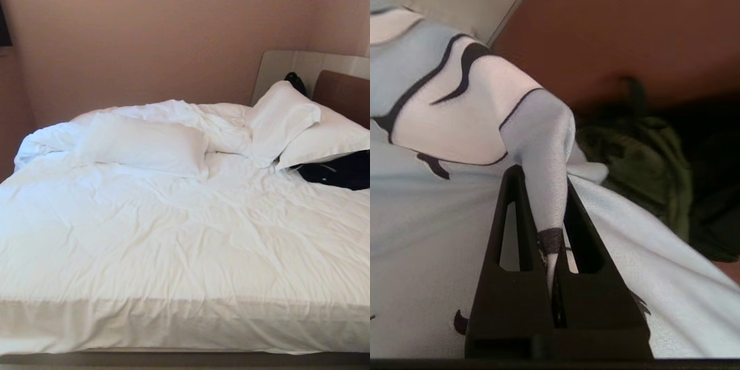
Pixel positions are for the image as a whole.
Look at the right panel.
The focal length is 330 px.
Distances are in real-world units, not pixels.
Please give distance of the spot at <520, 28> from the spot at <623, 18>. About 6.7 inches.
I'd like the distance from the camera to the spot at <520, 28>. About 21.4 inches.
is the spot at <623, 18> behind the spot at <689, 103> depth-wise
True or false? False.
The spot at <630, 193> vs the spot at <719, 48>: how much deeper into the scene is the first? About 6.8 inches.
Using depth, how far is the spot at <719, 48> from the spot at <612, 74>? About 6.5 inches.
